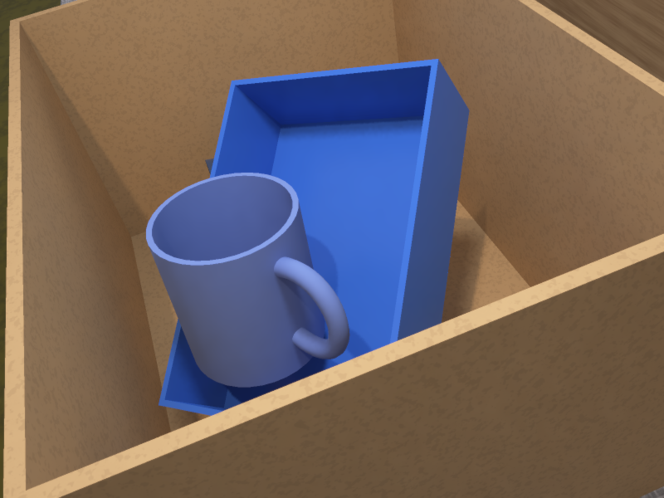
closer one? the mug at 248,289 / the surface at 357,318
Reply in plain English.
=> The mug at 248,289, by the look of it.
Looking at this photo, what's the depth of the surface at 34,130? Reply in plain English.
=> Approximately 39.9 cm.
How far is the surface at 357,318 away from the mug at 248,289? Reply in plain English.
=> Close to 9.9 cm.
